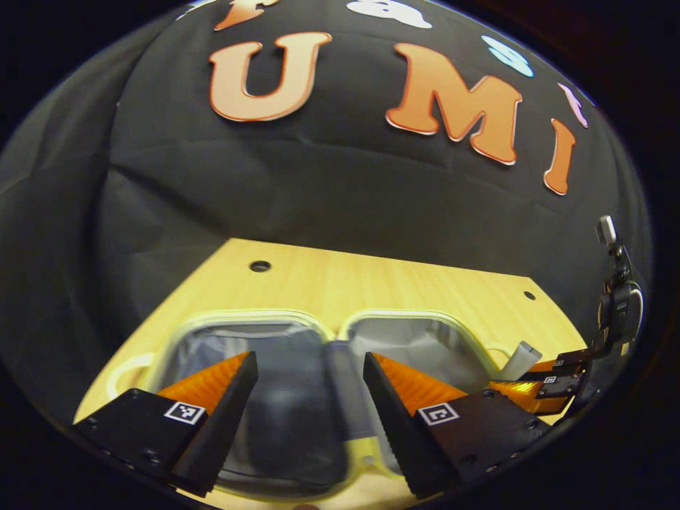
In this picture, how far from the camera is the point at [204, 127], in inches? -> The distance between the lens and the point at [204, 127] is 16.0 in.
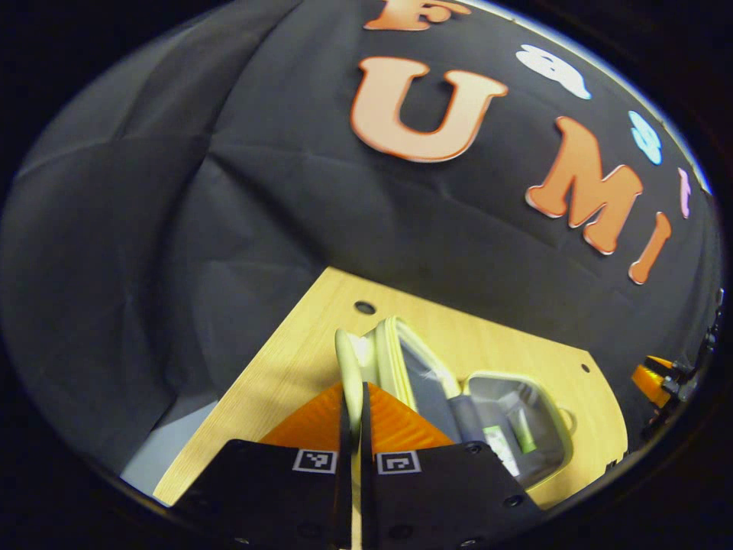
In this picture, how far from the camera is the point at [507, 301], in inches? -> The distance between the lens and the point at [507, 301] is 25.1 in.
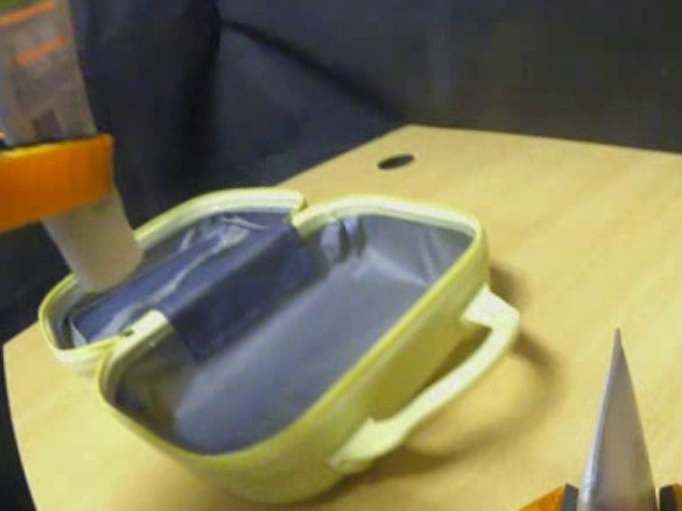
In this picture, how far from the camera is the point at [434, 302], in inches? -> The distance between the lens and the point at [434, 302] is 13.4 in.
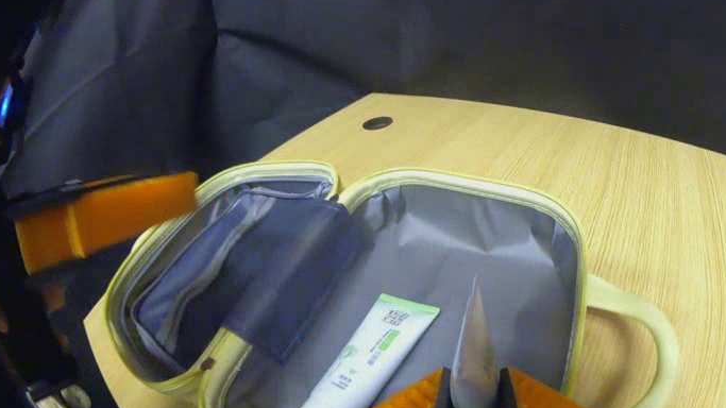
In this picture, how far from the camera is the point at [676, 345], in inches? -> The distance between the lens and the point at [676, 345] is 5.5 in.
